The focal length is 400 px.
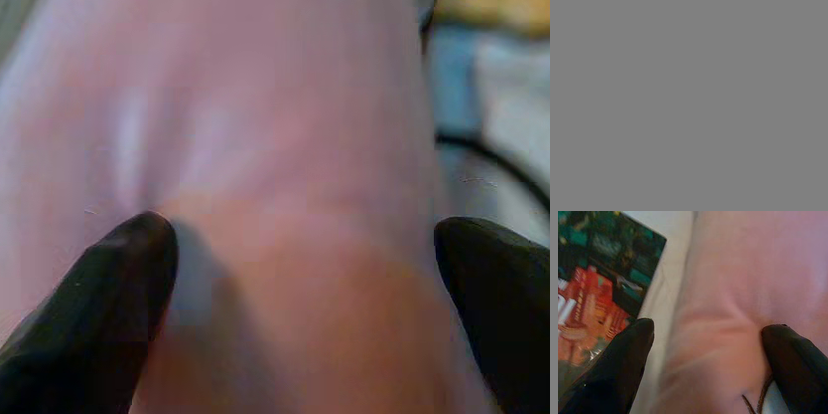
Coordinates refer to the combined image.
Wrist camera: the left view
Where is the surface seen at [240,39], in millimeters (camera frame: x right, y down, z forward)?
(-9, -44, 106)

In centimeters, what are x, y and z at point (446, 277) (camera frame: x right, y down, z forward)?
(4.0, 1.6, 9.4)

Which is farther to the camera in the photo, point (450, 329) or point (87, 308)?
point (450, 329)

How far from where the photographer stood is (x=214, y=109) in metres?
0.106

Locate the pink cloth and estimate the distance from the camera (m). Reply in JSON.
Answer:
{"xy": [286, 137], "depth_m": 0.101}

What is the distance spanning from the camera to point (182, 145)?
107mm

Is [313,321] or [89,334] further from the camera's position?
[313,321]

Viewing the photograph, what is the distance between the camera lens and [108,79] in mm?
111

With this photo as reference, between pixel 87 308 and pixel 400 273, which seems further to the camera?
pixel 400 273

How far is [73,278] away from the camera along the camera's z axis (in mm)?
69

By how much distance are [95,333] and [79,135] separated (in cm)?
6.6

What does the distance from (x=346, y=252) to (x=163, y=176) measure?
0.169 feet

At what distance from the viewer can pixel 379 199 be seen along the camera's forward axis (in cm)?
9.7

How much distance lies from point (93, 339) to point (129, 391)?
0.018 metres

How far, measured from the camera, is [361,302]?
3.46 inches

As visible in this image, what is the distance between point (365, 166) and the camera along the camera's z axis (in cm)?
9.9

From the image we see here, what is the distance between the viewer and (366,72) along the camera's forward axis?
107 millimetres
